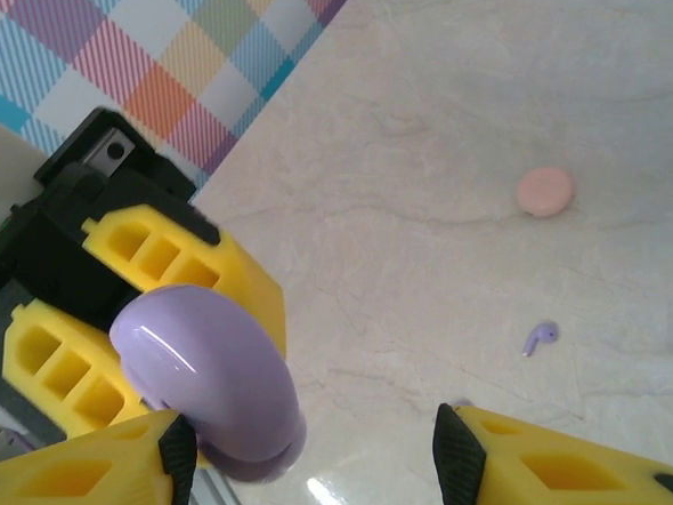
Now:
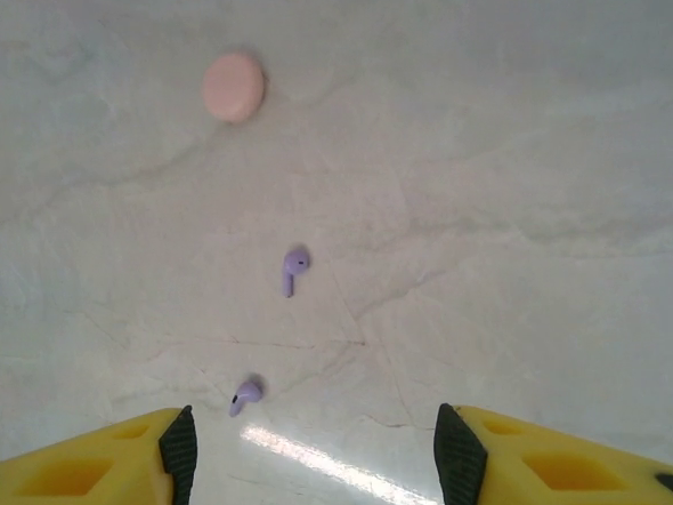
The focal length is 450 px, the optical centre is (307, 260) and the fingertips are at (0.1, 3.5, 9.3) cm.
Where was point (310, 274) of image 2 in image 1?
[553, 347]
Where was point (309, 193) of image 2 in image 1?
[577, 288]
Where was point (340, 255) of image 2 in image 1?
[587, 343]
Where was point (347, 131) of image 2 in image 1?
[631, 258]
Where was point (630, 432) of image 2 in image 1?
out of view
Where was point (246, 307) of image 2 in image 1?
[483, 349]
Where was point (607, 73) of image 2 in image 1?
out of view
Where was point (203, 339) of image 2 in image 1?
[433, 357]
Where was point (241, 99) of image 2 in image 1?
[548, 202]
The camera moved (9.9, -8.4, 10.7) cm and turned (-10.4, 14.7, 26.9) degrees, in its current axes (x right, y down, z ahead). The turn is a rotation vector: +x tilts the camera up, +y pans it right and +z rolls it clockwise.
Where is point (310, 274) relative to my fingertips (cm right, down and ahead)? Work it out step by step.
Same point in image 1: (553, 347)
Lens distortion: small
With the camera's turn undone = (553, 347) rotated by (10.4, -14.7, -26.9) degrees = (416, 179)
Disparity in x = 416 - 310 = 106 px
Pixels from centre = 416 - 307 = 109 px
Depth = (focal length * move right - pixels from centre * move ahead) / disparity = (450 * 9.9 - 109 * 10.7) / 106 = (4455 - 1166.3) / 106 = 3288.7 / 106 = 31.0 cm
Right of the camera = (x - centre x) * depth / focal length = (310 - 307) * 31.0 / 450 = 0.2 cm
Down from the camera = (y - centre y) * depth / focal length = (274 - 260) * 31.0 / 450 = 1.0 cm
Offset = (right, down, depth) - fingertips = (0.2, 1.0, 31.0) - (0.1, 3.5, 9.3) = (0.1, -2.5, 21.7) cm
Between the fingers? no
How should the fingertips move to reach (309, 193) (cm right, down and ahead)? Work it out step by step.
Same point in image 1: (577, 288)
Lens distortion: small
With the camera's turn undone = (577, 288) rotated by (10.4, -14.7, -26.9) degrees = (414, 120)
Disparity in x = 414 - 309 = 105 px
Pixels from centre = 414 - 307 = 107 px
Depth = (focal length * move right - pixels from centre * move ahead) / disparity = (450 * 9.9 - 107 * 10.7) / 105 = (4455 - 1144.9) / 105 = 3310.1 / 105 = 31.5 cm
Right of the camera = (x - centre x) * depth / focal length = (309 - 307) * 31.5 / 450 = 0.1 cm
Down from the camera = (y - centre y) * depth / focal length = (193 - 260) * 31.5 / 450 = -4.7 cm
Offset = (right, down, depth) - fingertips = (0.1, -4.7, 31.5) - (0.1, 3.5, 9.3) = (0.0, -8.2, 22.2) cm
Between the fingers? no
